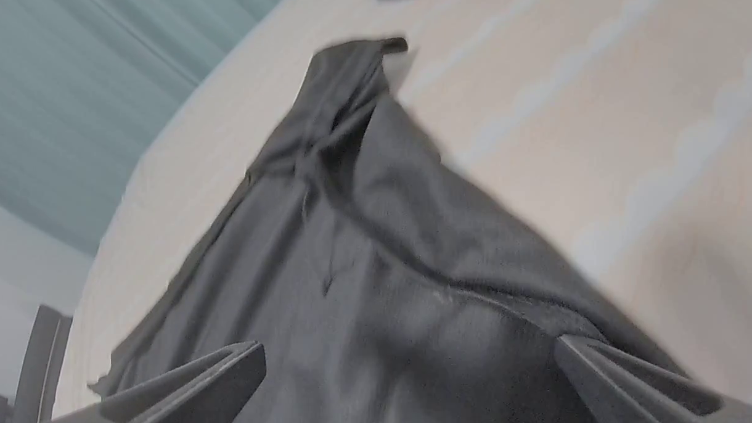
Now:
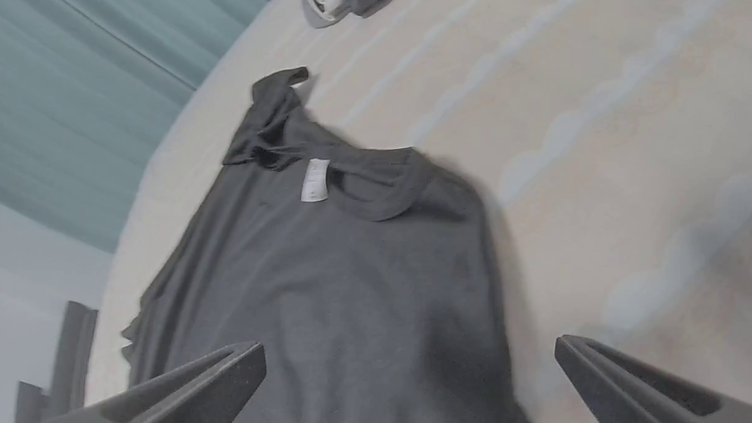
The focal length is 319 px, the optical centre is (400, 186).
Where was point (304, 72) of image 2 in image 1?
[400, 43]
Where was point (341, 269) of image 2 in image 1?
hidden
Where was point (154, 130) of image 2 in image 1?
[148, 126]
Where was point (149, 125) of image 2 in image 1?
[143, 120]
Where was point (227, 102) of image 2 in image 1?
[243, 92]
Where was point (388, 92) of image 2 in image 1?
[598, 77]
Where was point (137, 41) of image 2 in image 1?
[138, 27]
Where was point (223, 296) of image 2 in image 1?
[267, 409]
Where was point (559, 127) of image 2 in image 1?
out of view
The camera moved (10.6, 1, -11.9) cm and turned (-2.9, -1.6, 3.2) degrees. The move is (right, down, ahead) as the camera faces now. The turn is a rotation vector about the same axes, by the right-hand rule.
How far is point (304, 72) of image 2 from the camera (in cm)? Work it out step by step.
Same point in image 1: (400, 43)
Lens distortion: too large to triangulate
Depth by eye: about 33.3 cm
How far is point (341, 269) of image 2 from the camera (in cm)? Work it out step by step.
Same point in image 1: hidden, so can't triangulate
Depth by eye: about 19.0 cm
